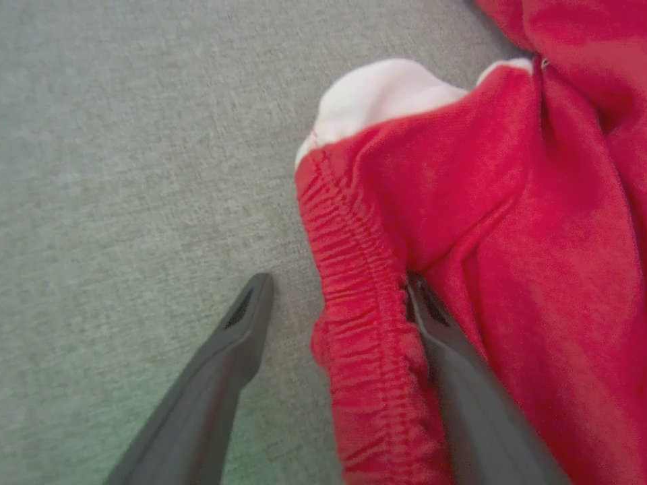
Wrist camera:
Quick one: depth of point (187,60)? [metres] 0.129m
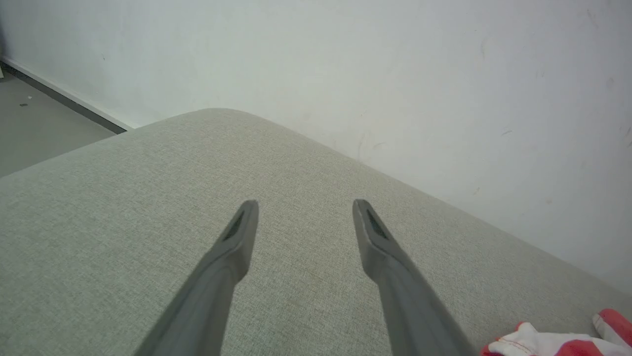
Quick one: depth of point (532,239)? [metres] 0.510m
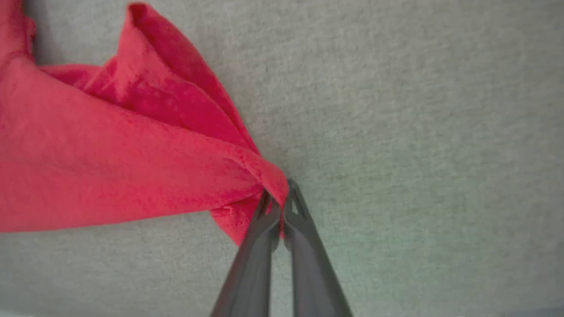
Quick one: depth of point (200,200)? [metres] 0.110m
